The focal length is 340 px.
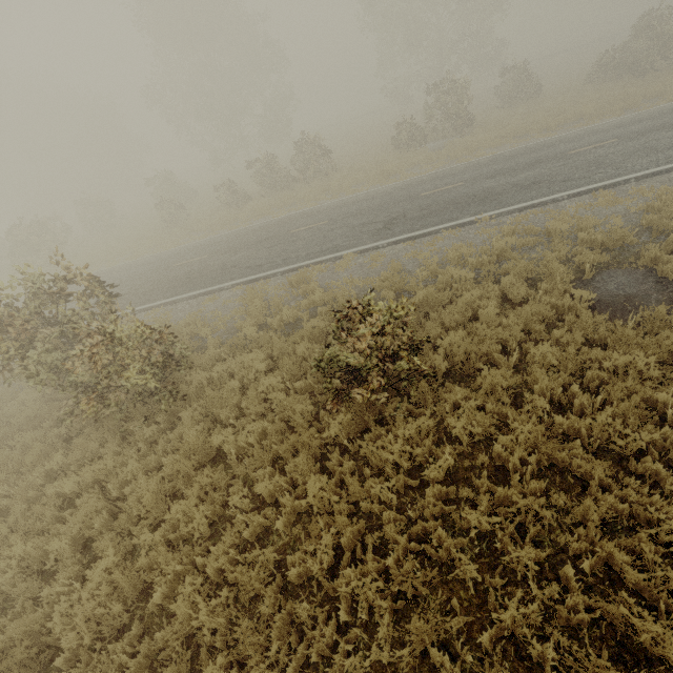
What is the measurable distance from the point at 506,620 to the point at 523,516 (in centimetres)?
120

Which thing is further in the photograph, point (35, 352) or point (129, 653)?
point (35, 352)

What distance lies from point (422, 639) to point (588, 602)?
170 cm

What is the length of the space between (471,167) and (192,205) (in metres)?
24.6

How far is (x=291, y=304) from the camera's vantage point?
10.2 meters

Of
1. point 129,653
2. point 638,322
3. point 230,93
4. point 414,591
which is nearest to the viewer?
point 414,591

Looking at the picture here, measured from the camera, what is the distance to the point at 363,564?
14.4 feet

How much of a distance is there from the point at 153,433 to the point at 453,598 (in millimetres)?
6483

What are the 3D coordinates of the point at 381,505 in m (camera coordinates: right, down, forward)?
(0.65, 2.47, 4.93)

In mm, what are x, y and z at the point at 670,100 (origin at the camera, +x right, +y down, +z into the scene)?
(15821, -11187, 15945)

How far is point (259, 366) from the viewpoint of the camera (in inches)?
301

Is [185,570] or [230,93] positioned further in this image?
[230,93]

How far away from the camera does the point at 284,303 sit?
10.4 meters

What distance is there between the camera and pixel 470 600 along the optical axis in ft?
12.5

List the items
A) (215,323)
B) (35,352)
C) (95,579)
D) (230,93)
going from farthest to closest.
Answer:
1. (230,93)
2. (215,323)
3. (35,352)
4. (95,579)

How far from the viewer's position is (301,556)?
4.44 m

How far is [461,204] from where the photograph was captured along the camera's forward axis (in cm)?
1227

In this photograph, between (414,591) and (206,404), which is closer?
(414,591)

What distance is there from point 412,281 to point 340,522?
606 centimetres

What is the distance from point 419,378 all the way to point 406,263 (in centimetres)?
524
